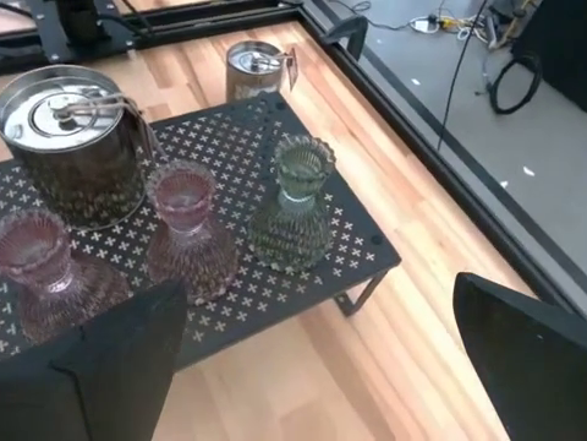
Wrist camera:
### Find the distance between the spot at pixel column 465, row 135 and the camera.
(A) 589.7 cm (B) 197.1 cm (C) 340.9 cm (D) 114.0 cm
(B) 197.1 cm

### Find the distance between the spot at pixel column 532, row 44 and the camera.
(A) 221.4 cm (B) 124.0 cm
(A) 221.4 cm

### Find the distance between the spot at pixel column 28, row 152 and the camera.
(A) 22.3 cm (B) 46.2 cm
(A) 22.3 cm

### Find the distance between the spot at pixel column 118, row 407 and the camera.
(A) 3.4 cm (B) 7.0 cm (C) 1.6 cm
(B) 7.0 cm

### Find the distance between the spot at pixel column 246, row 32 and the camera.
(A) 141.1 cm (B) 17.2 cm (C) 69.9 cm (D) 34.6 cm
(C) 69.9 cm

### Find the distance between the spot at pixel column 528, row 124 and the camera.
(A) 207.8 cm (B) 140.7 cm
(A) 207.8 cm

